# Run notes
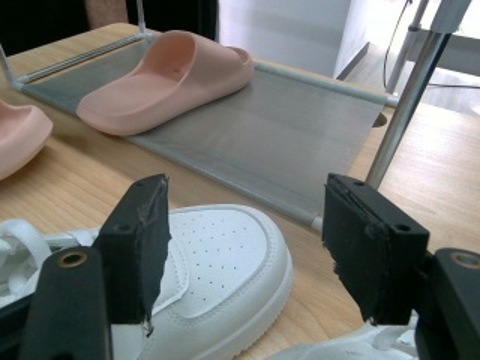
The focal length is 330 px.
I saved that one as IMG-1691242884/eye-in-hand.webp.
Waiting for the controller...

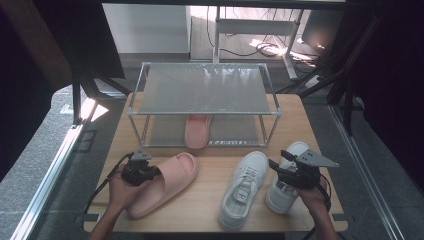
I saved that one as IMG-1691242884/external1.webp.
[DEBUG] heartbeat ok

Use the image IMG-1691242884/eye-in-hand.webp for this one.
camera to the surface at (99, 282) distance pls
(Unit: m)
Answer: 0.06
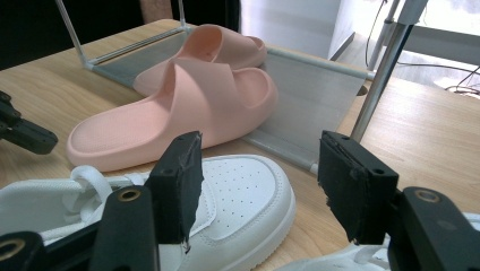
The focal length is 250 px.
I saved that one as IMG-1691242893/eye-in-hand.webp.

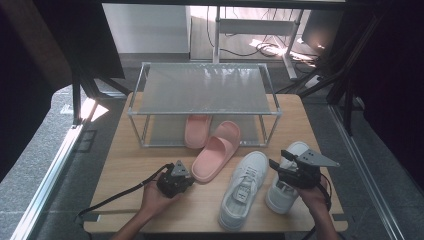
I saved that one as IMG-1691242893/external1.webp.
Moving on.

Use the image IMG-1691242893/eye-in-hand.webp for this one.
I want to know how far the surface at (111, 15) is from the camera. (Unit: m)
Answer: 1.29
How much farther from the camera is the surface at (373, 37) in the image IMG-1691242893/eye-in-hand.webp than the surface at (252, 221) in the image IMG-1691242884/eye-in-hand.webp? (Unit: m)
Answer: 1.86
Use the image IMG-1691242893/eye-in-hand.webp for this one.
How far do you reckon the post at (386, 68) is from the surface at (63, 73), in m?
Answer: 0.51
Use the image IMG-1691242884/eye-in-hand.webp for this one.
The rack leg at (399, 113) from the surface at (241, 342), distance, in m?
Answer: 0.16
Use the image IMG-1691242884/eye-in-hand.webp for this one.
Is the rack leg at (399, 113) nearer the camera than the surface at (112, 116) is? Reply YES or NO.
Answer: YES
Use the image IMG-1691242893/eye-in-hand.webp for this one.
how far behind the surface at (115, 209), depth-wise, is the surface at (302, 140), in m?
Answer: 0.25
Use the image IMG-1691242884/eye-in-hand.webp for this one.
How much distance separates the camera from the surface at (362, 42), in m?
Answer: 2.08
